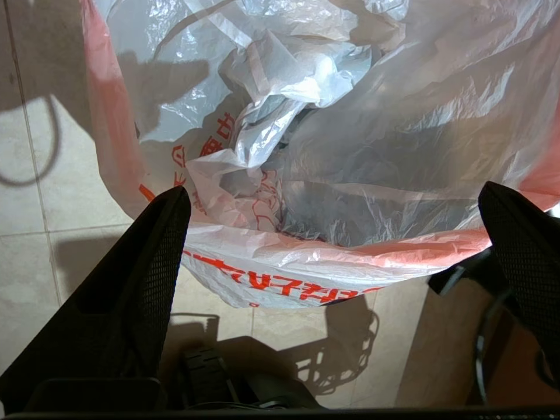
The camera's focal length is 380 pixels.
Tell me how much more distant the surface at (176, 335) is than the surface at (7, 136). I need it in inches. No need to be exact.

8

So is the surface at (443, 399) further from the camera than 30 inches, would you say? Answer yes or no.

yes

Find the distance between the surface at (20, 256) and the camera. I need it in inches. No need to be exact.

20

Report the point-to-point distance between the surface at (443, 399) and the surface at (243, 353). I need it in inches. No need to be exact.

33

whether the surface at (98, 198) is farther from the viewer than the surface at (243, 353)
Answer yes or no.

no

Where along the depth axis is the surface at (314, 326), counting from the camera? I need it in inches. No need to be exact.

32

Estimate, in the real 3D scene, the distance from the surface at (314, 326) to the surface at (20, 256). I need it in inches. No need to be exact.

22

